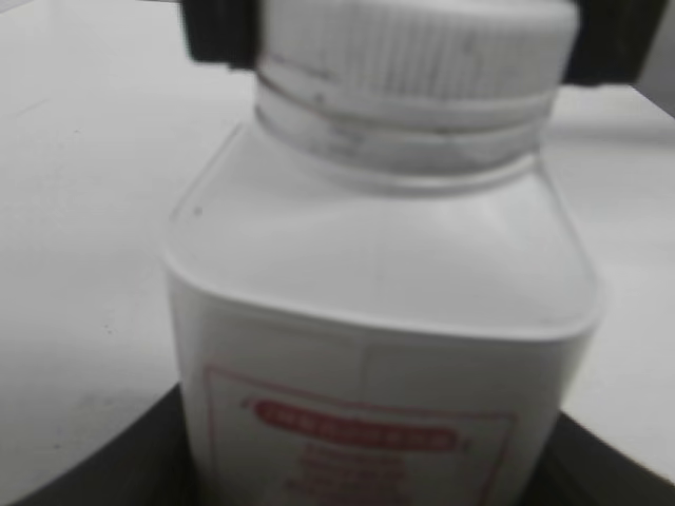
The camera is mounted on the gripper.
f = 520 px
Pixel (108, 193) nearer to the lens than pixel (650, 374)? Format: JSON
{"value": false}
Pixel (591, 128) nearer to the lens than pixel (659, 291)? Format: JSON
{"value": false}
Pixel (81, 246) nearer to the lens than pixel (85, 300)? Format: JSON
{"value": false}
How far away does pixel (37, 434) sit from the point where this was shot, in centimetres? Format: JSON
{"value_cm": 13.4}
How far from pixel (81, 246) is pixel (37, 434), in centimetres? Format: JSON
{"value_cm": 8.8}
